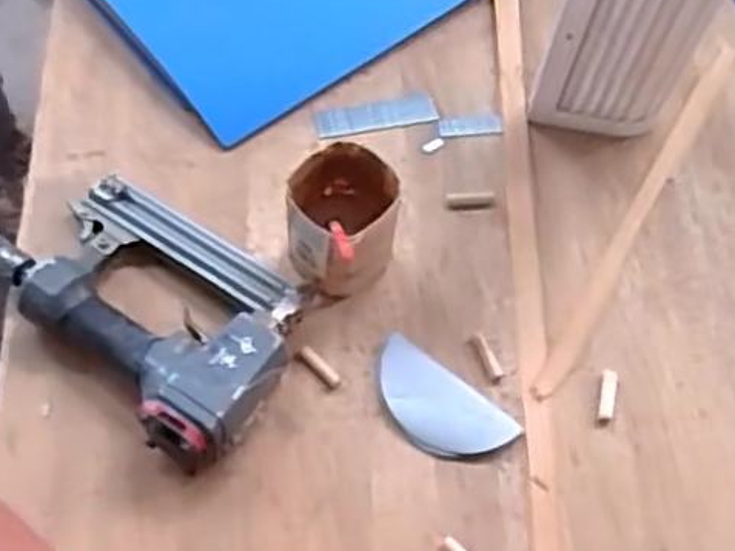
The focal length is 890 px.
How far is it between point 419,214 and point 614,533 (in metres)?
0.284

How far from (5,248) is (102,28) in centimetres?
24.9

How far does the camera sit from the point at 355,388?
0.663 meters

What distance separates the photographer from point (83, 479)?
2.032 feet

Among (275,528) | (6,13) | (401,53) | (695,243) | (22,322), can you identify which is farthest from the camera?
(6,13)

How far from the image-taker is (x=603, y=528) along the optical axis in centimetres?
62.6

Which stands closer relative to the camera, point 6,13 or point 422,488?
point 422,488

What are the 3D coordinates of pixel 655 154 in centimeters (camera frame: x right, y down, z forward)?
(24.5, -10.3, 78.2)

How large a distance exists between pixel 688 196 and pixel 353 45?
1.108ft

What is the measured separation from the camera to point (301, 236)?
2.140ft

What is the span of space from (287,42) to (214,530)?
0.479 m

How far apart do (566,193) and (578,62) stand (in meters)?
0.107

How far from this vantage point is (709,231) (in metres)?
0.753

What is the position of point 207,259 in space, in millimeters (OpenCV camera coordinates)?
(-125, -13, 688)

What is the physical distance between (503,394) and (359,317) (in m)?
0.123

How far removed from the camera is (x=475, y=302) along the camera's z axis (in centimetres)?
70.7

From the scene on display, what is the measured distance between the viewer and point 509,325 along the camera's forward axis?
0.697 meters

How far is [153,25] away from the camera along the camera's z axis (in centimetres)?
83.8

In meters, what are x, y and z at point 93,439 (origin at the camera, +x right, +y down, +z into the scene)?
(-0.198, 0.119, 0.633)

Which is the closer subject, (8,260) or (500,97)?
(8,260)

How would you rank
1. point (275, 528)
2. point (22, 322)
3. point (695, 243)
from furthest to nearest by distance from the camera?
point (695, 243), point (22, 322), point (275, 528)

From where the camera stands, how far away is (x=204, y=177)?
0.741 metres
